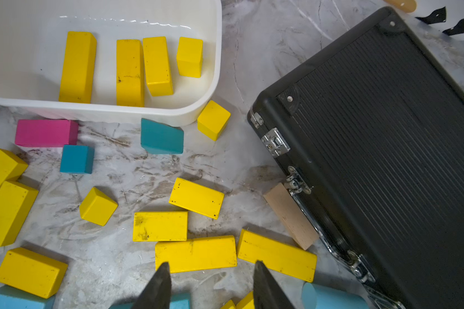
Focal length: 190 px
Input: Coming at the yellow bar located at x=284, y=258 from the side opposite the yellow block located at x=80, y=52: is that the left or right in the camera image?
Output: Right
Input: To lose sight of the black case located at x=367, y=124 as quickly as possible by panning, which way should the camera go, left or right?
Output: Left
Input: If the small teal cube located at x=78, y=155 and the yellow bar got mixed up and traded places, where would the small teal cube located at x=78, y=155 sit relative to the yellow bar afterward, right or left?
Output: Right
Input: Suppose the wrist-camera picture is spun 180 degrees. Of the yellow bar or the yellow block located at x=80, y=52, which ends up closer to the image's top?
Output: The yellow bar
